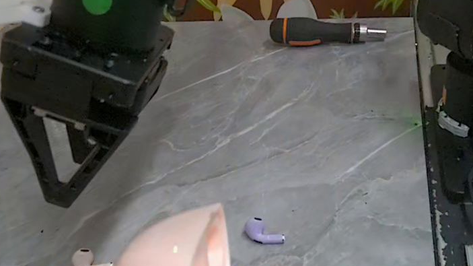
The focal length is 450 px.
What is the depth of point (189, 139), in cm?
47.7
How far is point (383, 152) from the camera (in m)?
0.428
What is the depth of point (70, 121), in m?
0.229
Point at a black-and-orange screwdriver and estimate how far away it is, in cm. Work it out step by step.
Position in the image: (291, 29)
Endpoints: (269, 31), (385, 31)
Span in pixels = 385 - 269 = 116 px
Physical span ≈ 15.5 cm
Depth = focal length × physical span / span in pixels = 450 × 15.5 / 116 = 60.1 cm
